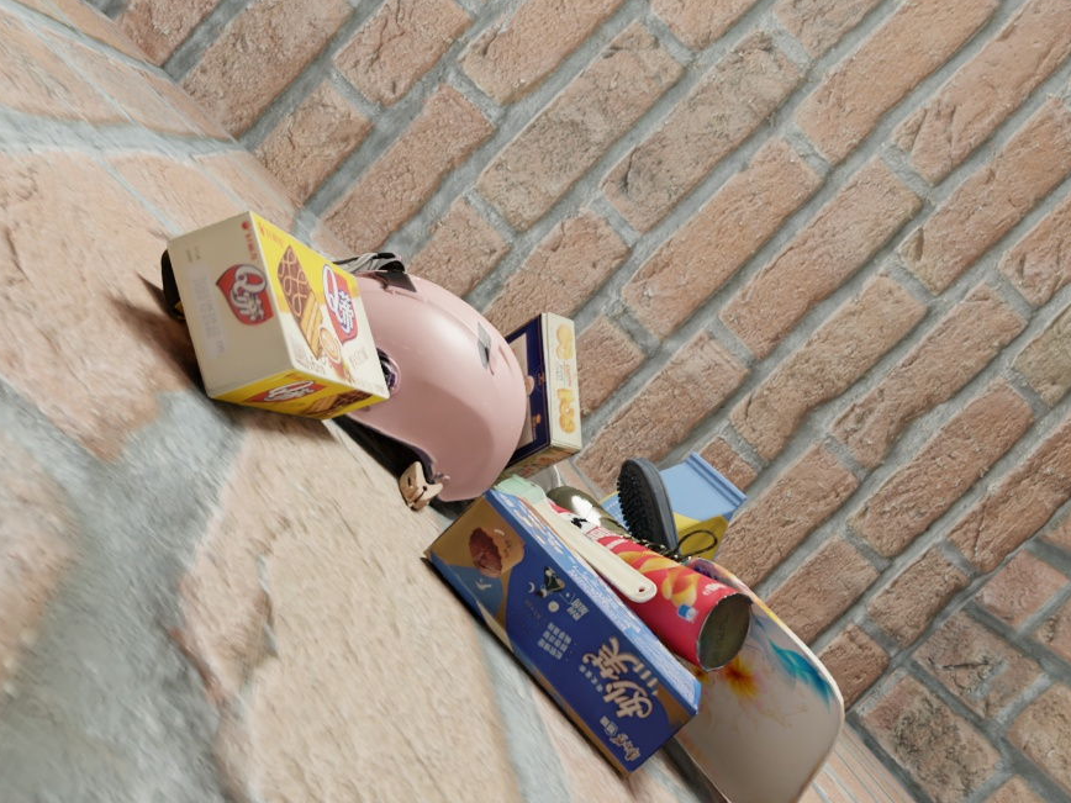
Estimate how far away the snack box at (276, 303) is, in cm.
80.8
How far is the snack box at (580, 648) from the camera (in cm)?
83.7
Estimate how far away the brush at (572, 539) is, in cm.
97.0
